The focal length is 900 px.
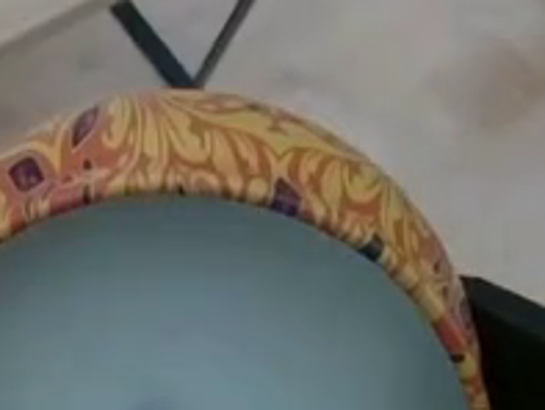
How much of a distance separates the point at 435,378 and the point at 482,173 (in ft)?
1.278

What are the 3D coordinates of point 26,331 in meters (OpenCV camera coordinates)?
(-0.024, 0.012, 0.086)

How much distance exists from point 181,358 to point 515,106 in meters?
0.429

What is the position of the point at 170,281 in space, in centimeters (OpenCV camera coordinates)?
(-1.0, 0.7, 8.7)

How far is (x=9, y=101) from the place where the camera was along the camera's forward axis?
1.294ft

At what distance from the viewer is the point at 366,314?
9.0 cm

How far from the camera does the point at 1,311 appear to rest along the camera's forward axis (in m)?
0.085

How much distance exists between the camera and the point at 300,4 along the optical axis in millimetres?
471

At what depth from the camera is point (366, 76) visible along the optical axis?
0.468m

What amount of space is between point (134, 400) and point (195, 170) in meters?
0.025

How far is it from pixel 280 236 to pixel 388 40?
0.409 m

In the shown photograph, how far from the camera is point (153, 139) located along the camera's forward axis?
8.3 centimetres

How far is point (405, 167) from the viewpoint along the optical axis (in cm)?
45.6

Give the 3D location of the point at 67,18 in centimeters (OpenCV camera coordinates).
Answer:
(-6.0, -5.5, 25.7)

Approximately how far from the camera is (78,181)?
0.079 m

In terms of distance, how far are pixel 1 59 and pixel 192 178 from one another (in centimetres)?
18.4

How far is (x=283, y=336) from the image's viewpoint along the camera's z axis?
0.298 ft

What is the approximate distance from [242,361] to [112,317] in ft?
0.045
